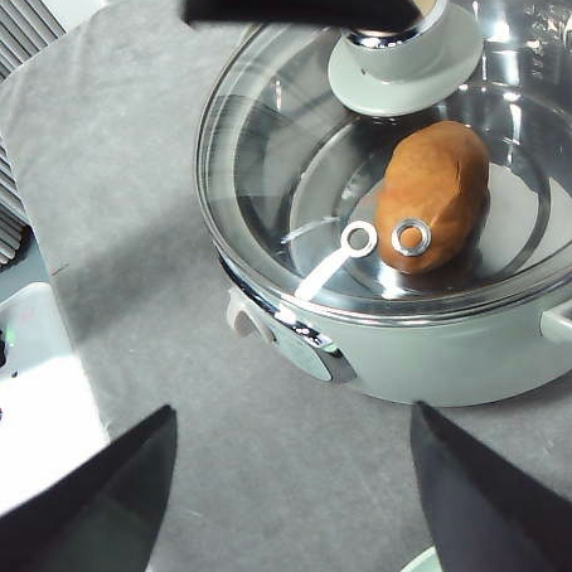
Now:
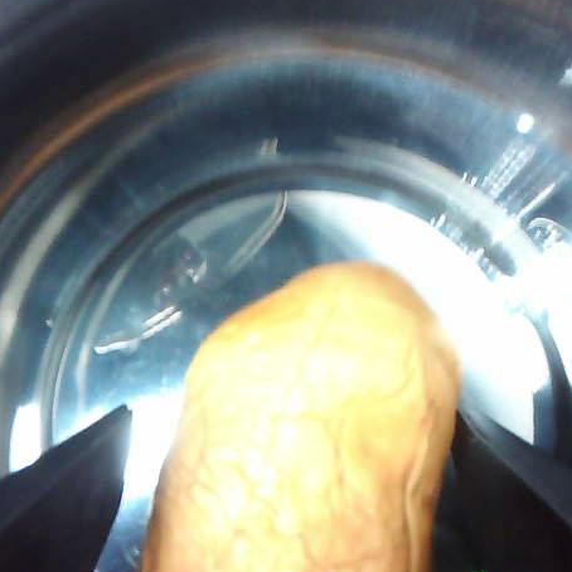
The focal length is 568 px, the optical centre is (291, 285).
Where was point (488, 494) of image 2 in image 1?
on the gripper
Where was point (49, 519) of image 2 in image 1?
on the gripper
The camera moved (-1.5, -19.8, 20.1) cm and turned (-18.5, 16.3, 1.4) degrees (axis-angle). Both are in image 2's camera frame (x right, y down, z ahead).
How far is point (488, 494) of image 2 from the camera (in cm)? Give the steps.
In image 1: it moves with the camera, so can't triangulate
Depth by eye ≈ 10.6 cm
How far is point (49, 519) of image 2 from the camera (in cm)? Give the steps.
In image 1: it moves with the camera, so can't triangulate
Depth by eye ≈ 8.8 cm
